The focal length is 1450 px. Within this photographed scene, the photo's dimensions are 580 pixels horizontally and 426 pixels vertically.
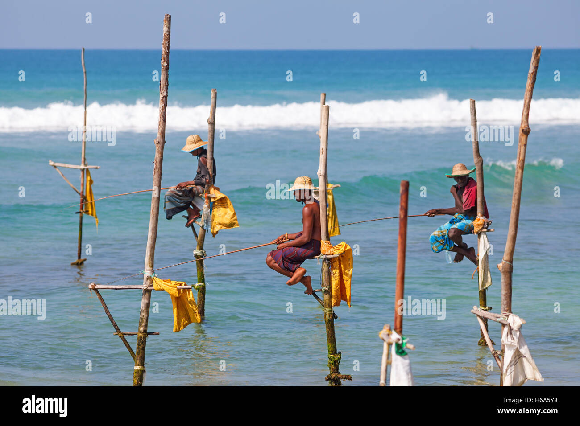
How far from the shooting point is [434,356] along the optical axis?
17328 millimetres

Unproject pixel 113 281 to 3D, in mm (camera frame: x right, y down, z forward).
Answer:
(-2826, 1107, 23359)

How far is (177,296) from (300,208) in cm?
2216

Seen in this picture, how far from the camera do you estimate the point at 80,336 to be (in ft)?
62.2

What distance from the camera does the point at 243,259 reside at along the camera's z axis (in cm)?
2708

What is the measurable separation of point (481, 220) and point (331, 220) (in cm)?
279

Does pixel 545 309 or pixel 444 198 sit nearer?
pixel 545 309

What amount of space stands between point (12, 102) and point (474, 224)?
55181 mm

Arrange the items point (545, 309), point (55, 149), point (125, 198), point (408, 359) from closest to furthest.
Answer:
point (408, 359) → point (545, 309) → point (125, 198) → point (55, 149)

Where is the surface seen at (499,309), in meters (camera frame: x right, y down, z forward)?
(3.01, 1.39, 20.89)

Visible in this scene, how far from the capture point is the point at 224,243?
29453mm

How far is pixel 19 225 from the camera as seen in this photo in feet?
105

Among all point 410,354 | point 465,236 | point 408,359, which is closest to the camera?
point 408,359

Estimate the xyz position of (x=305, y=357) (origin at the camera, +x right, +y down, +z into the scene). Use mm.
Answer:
(185, 1740, 17484)

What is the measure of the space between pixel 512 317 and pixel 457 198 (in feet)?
16.5

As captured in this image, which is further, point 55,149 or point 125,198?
point 55,149

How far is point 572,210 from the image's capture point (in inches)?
1383

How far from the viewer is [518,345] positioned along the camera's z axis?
484 inches

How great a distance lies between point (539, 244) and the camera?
28.2 metres

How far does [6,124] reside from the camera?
6175cm

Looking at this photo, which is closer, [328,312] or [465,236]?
[328,312]
